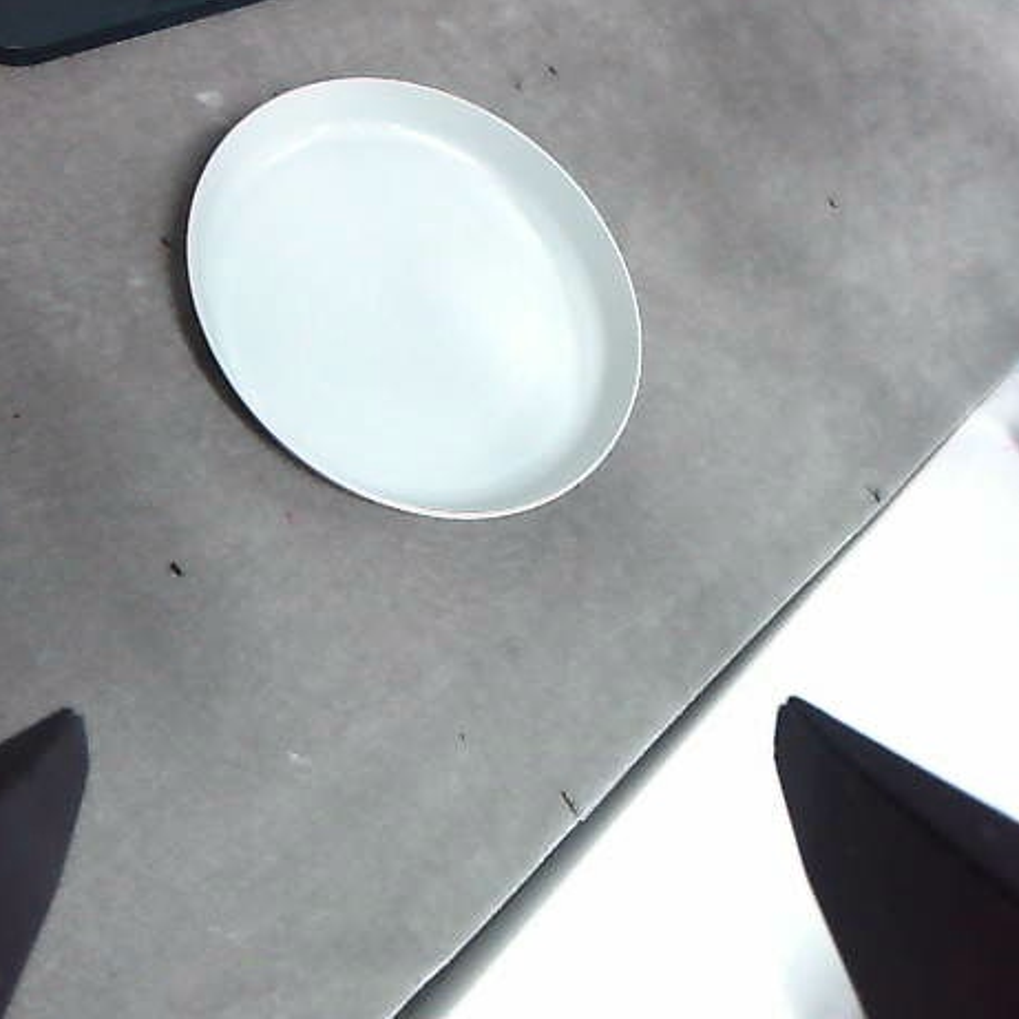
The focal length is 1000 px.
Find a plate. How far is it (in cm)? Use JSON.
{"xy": [412, 290], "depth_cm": 40.0}
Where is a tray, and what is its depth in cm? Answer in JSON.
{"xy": [45, 3], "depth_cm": 37.3}
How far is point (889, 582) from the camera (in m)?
0.454
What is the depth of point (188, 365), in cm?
35.5
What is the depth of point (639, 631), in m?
0.393
